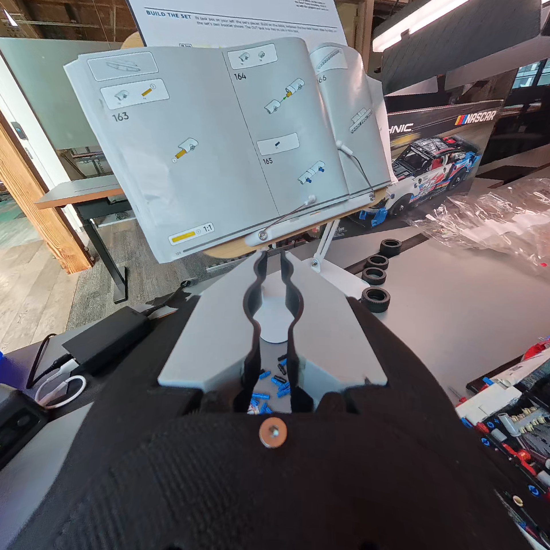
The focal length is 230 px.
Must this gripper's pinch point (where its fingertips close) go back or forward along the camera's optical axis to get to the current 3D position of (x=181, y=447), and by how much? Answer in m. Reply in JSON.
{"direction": "back", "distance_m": 0.105}

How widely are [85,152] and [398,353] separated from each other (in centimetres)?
439.5

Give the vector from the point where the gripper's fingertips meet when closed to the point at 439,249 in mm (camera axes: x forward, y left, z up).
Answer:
(358, -364, 41)

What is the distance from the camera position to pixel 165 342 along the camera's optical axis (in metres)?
0.075

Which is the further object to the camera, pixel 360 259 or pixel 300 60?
pixel 360 259

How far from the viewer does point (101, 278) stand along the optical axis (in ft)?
6.326

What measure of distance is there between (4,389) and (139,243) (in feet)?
8.434

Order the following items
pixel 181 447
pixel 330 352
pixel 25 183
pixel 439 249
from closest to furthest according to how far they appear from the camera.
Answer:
pixel 181 447
pixel 330 352
pixel 439 249
pixel 25 183

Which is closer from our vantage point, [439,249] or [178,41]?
[178,41]

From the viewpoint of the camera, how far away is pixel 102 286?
181.0 cm

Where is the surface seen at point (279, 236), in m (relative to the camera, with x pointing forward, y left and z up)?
(0.271, -0.005, 0.046)

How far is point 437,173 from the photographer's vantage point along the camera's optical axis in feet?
1.810

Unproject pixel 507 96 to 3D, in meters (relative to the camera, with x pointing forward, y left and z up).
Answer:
(3.336, -3.356, 2.573)

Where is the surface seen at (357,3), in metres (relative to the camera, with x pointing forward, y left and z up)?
(3.604, -1.295, 4.235)

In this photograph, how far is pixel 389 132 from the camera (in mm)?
481

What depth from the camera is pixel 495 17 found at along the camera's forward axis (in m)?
0.301

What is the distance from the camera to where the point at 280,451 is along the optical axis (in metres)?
0.047

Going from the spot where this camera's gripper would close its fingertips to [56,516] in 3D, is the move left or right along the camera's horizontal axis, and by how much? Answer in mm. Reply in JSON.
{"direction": "left", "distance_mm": 40}

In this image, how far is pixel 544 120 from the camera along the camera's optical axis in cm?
259.7

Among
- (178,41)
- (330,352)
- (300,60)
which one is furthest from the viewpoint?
(300,60)

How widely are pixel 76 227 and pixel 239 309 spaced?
12.878ft

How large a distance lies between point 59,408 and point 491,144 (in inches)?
70.66

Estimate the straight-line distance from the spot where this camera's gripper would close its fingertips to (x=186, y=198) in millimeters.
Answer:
132

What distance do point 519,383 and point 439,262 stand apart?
304 millimetres

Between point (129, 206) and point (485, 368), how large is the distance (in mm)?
1637

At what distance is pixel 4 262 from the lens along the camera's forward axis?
239.5cm

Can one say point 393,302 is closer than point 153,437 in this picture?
No
